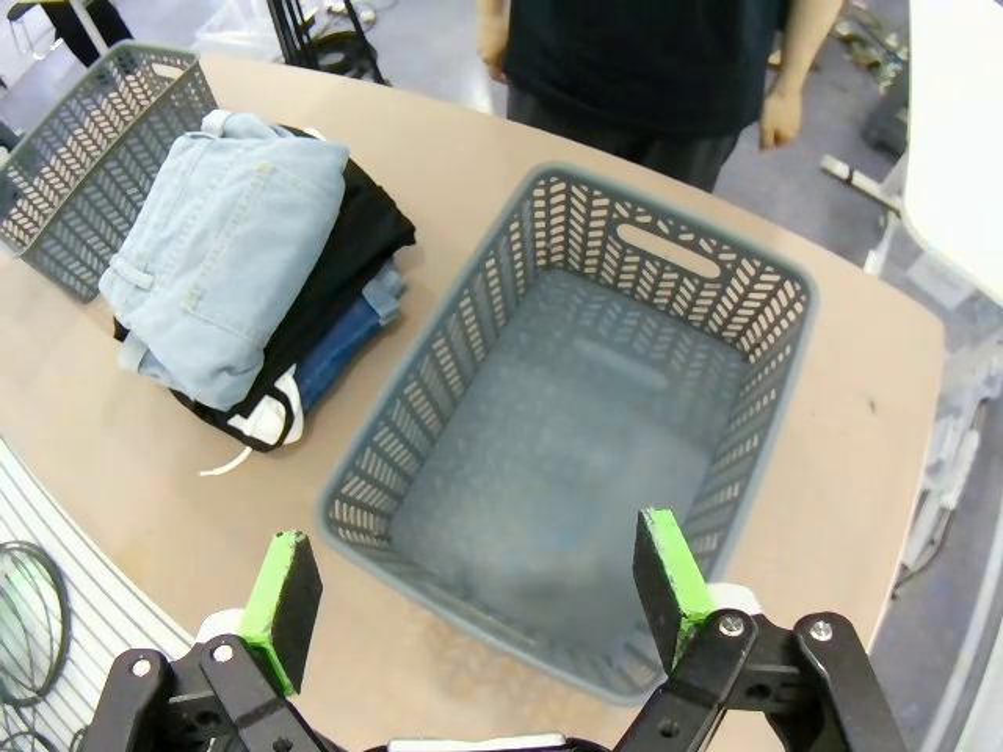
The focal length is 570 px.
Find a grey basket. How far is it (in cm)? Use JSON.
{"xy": [593, 379], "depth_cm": 46.1}
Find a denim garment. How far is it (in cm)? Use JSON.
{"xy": [213, 262], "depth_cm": 39.1}
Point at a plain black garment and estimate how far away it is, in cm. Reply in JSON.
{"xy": [638, 66], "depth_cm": 58.9}
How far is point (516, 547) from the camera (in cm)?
41.8
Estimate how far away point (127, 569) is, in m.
0.42
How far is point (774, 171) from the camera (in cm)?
164.3
